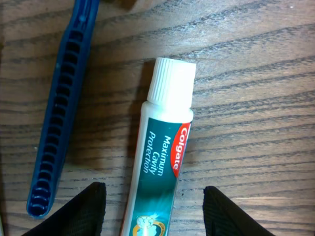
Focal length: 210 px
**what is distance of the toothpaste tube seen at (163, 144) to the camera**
8.5 cm.

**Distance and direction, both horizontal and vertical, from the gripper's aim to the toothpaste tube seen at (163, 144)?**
Right: 0.5 cm and up: 2.6 cm.

